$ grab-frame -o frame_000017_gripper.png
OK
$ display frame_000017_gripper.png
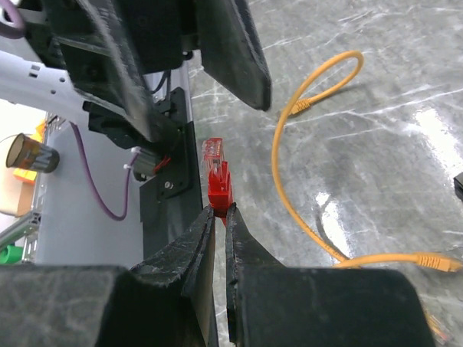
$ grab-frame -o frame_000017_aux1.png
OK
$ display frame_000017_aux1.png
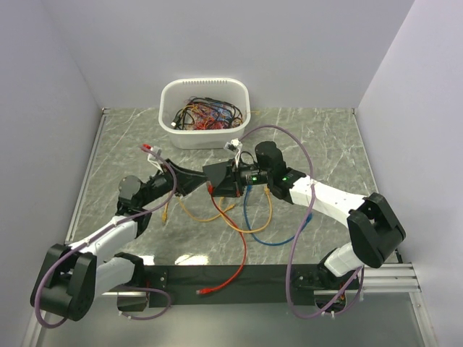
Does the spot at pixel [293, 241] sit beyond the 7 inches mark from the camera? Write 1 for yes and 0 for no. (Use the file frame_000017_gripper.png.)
1
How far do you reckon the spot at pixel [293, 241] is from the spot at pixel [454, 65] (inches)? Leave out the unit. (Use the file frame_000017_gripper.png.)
9.0
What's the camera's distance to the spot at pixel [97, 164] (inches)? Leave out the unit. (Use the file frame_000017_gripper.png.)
24.9
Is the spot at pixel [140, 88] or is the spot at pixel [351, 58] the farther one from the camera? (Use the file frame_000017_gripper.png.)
spot at pixel [351, 58]
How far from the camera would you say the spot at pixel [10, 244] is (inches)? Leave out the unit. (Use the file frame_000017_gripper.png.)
32.4
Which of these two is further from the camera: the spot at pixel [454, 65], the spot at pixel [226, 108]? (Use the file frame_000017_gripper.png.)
spot at pixel [226, 108]
